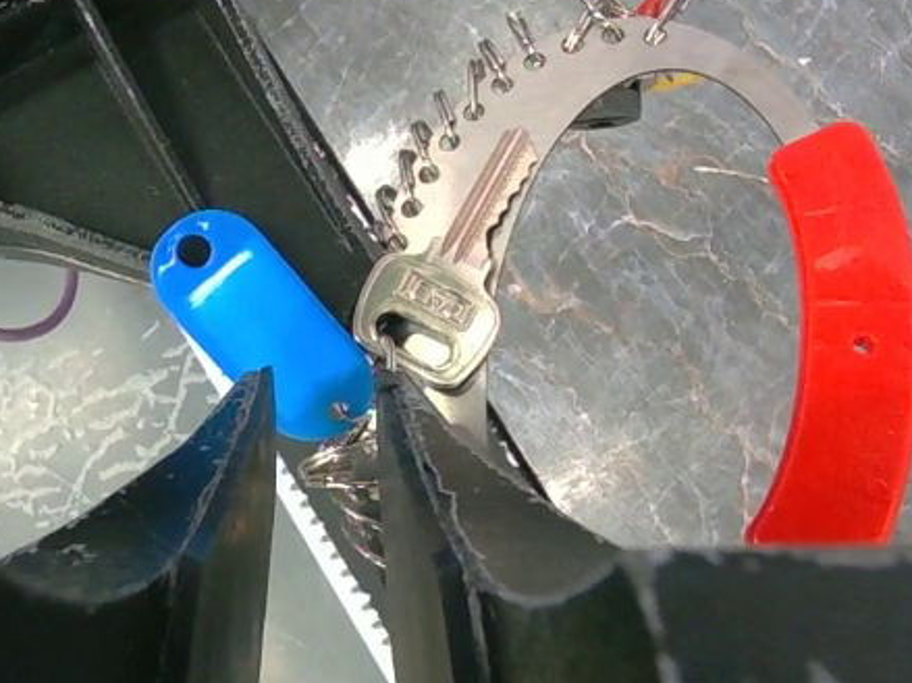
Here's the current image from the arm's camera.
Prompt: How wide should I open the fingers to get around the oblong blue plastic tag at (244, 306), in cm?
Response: about 2.2 cm

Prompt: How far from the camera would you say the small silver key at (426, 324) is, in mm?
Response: about 164 mm

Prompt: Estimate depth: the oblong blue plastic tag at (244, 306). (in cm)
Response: about 15.9 cm

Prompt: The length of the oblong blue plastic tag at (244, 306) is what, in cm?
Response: about 4.8 cm

